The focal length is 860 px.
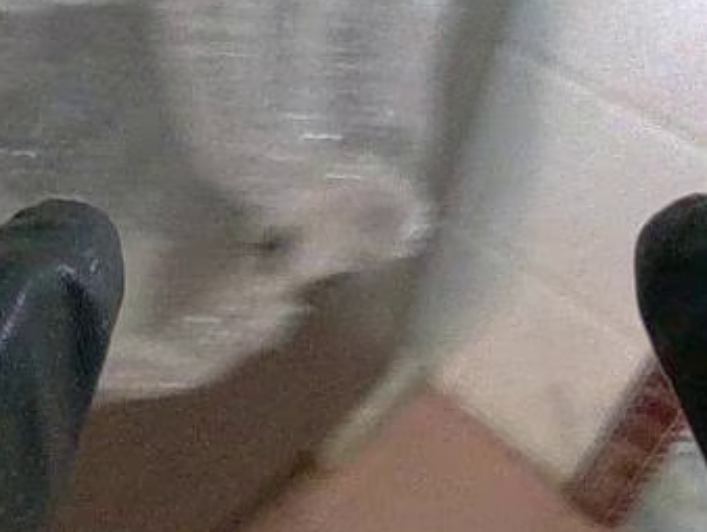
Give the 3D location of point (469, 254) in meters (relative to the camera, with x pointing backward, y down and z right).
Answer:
(-0.995, -0.015, 0.133)

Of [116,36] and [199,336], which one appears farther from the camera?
[199,336]

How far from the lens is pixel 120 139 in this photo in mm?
378

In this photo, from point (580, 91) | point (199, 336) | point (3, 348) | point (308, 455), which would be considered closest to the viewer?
point (3, 348)

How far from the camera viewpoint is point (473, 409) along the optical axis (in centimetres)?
108.9

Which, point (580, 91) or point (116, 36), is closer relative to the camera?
point (116, 36)

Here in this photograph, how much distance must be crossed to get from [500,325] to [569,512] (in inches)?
9.08

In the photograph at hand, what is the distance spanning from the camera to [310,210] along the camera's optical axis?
1.505 ft

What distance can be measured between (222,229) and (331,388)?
1.561 ft

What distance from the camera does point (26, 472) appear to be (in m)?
0.074

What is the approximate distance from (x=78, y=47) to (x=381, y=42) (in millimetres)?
192

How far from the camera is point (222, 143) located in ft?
1.274

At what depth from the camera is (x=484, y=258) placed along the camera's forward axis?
3.231ft

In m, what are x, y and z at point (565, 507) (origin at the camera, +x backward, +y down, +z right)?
(-1.023, 0.279, 0.246)

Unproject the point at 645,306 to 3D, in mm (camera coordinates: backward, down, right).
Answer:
(-102, 5, 34)

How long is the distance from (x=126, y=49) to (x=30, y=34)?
0.121 feet

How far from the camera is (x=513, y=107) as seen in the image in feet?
2.920

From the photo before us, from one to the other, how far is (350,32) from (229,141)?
91 millimetres

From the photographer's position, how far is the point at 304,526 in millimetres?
943

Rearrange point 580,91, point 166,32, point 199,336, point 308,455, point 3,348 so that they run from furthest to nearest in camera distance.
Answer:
point 308,455, point 580,91, point 199,336, point 166,32, point 3,348

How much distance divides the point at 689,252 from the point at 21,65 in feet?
0.994

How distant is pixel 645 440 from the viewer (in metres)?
0.942

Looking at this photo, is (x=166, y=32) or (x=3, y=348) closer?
(x=3, y=348)
